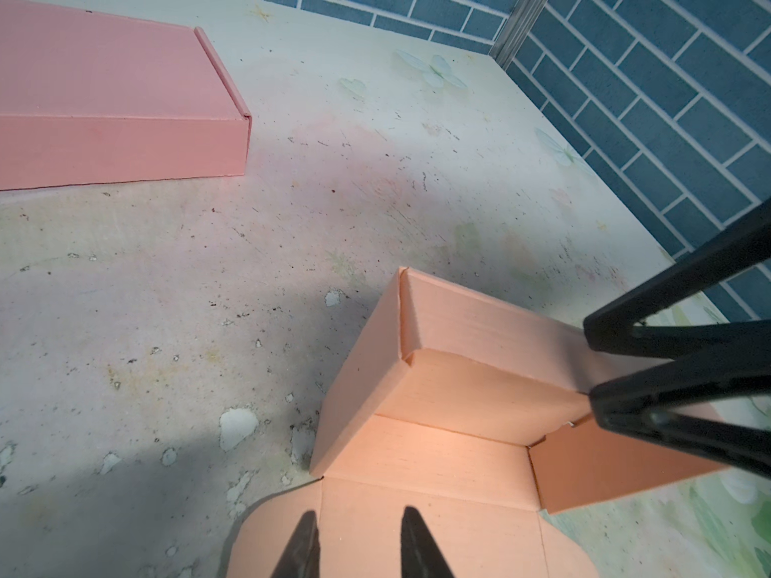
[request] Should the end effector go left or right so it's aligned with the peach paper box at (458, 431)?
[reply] right
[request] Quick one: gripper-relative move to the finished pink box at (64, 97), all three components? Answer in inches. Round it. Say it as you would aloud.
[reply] six inches left, four inches up and six inches forward
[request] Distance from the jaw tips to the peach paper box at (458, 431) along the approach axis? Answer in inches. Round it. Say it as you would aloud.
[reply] three inches
